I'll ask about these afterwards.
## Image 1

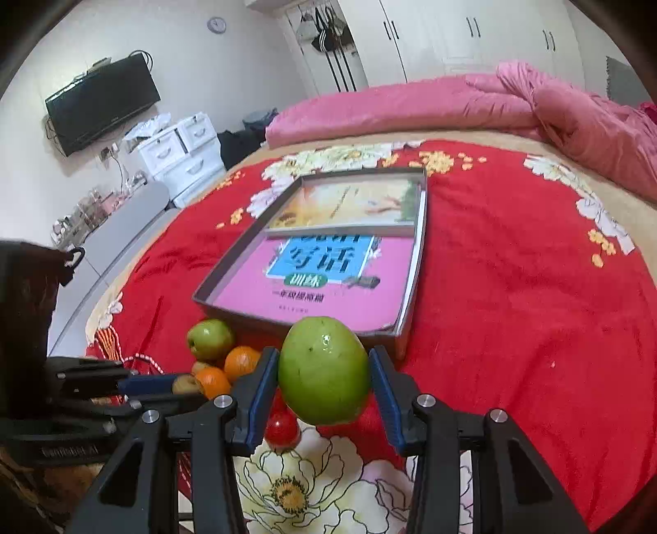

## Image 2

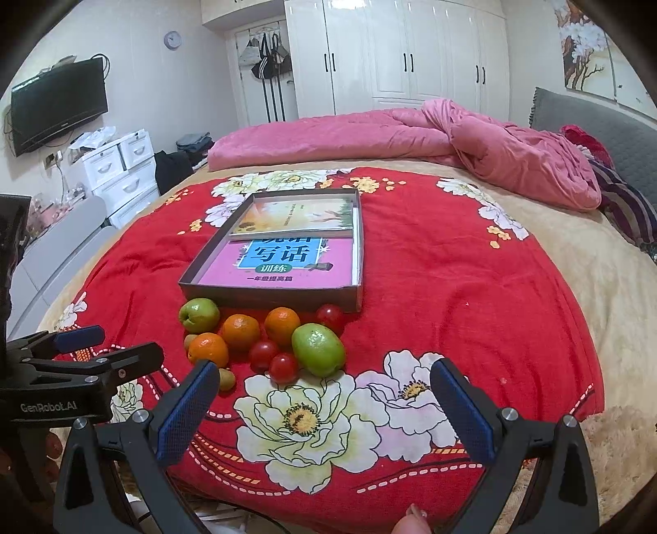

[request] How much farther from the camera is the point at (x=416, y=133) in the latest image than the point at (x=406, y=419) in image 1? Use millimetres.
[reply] 643 millimetres.
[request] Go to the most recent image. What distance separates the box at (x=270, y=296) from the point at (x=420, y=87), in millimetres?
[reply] Around 2796 millimetres.
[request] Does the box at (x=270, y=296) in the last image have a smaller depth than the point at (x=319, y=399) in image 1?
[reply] No.
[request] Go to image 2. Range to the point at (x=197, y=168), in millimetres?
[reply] Around 1604 millimetres.
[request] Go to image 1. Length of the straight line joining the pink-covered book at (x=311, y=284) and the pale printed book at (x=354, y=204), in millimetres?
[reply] Around 151 millimetres.
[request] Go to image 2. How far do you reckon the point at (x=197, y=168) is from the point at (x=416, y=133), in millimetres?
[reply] Around 1626 millimetres.
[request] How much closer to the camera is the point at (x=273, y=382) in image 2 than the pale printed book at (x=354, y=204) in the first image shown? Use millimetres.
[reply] 122 millimetres.
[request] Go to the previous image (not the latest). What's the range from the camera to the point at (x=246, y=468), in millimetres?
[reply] Around 152 millimetres.
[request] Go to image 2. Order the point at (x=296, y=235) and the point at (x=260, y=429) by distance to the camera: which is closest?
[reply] The point at (x=260, y=429).
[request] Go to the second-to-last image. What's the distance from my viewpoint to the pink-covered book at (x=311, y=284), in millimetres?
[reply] Around 262 millimetres.
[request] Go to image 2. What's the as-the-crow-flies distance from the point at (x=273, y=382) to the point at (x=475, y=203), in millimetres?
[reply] Around 482 millimetres.
